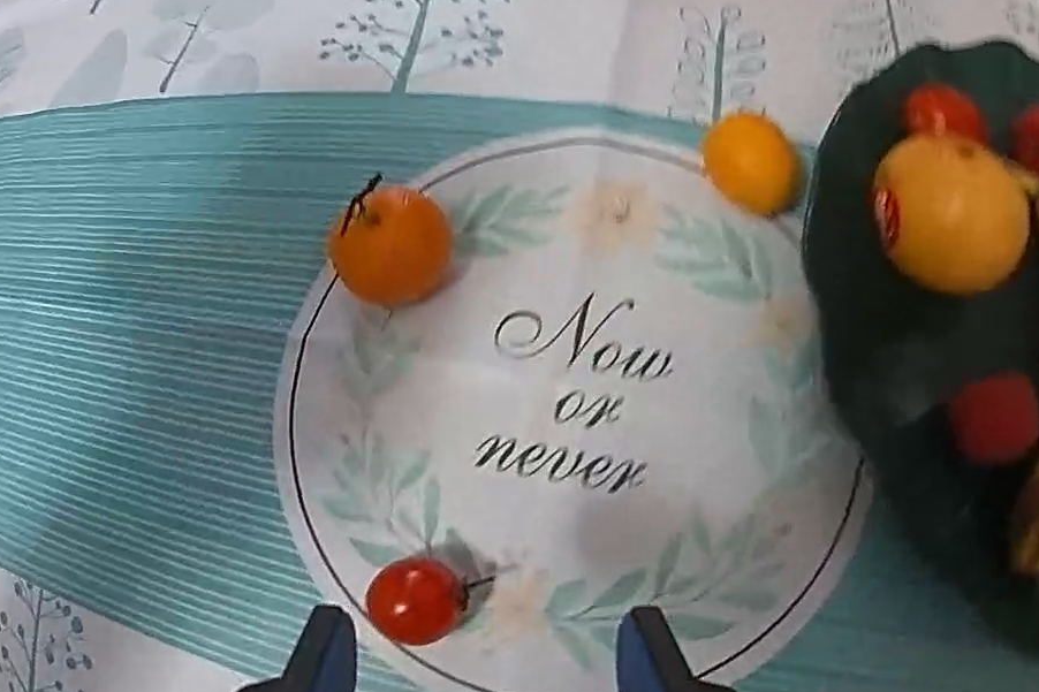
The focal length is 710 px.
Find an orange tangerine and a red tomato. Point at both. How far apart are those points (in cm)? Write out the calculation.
Orange tangerine: pixel (392, 244), depth ≈ 21.3 cm
Red tomato: pixel (417, 600), depth ≈ 19.9 cm
Difference across the image ≈ 10.8 cm
Depth difference = 21.3 − 19.9 = 1.4 cm
Distance = √(difference across the image² + depth difference²) = √(10.8² + 1.4²) = 10.9 cm
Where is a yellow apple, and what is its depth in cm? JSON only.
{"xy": [956, 213], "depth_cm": 16.8}
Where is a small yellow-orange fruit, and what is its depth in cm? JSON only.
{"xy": [750, 160], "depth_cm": 20.6}
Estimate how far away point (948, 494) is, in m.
0.181
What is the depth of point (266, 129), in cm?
27.1
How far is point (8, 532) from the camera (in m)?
0.253
